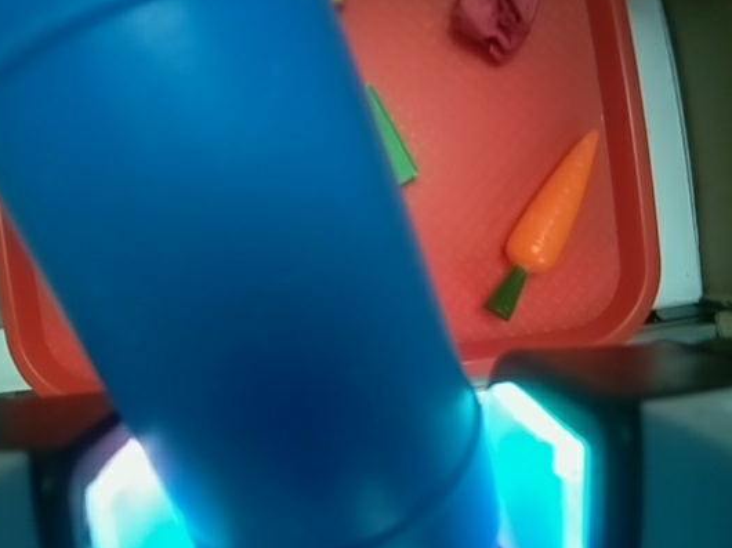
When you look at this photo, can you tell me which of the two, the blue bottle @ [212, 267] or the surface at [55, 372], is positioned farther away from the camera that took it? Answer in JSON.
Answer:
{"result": "surface at [55, 372]"}
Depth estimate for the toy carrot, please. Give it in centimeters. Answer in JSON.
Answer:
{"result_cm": 27.4}
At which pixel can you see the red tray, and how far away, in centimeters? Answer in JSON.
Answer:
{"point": [611, 198], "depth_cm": 29.4}
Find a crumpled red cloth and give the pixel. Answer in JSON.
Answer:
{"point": [497, 6]}
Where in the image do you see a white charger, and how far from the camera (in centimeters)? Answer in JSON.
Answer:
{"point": null, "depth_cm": null}
